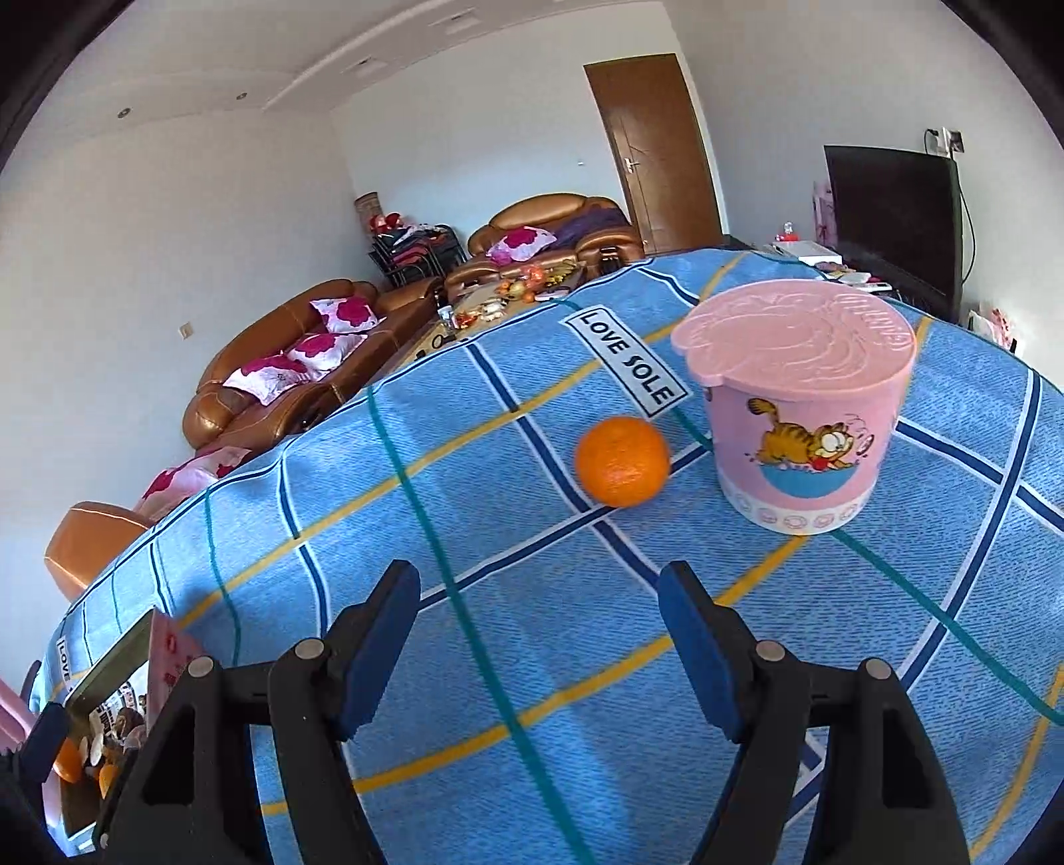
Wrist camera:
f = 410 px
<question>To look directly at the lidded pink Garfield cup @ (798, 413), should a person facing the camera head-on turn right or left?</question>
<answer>Left</answer>
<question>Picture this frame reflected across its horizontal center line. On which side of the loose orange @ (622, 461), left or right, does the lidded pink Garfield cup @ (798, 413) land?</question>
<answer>Right</answer>
